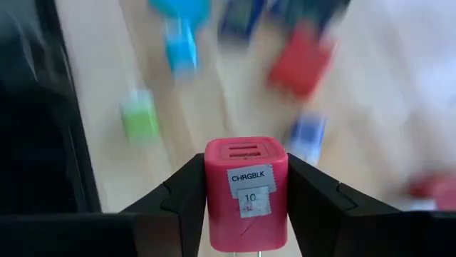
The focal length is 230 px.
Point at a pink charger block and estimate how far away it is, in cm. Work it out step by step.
Location: (246, 160)
Endpoints: (208, 196), (287, 192)
Apparent size = √((287 − 208)² + (196 − 192)²) = 79 px
Actual size ≈ 3.0 cm
Depth = focal length × actual size / apparent size = 230 × 3.0 / 79 = 8.7 cm
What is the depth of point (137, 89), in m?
0.228
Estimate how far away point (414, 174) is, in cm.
22.1
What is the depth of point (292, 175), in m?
0.087
